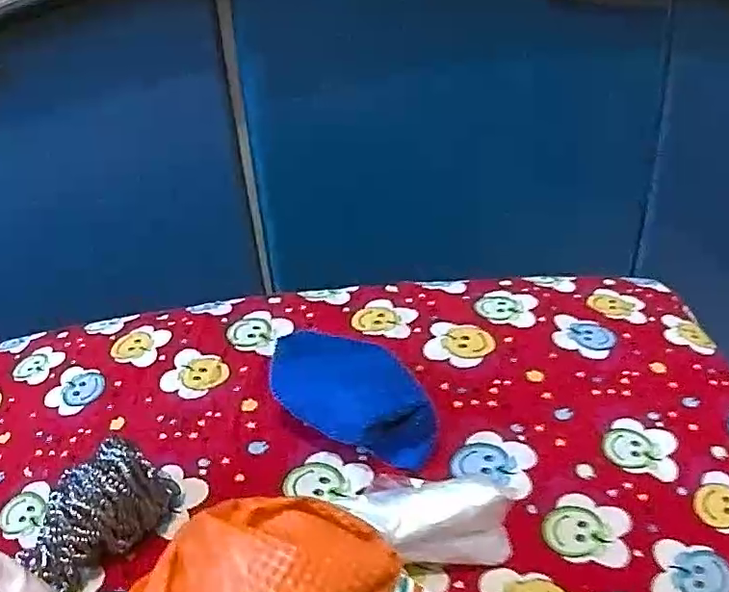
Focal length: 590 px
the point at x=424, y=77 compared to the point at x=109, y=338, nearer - The point at x=109, y=338.
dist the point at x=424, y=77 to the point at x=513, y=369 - 34.6 cm.
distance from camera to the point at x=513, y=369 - 30.0 cm.
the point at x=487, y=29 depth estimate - 52.6 cm.
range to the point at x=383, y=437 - 23.9 cm.
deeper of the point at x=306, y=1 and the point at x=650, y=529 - The point at x=306, y=1.
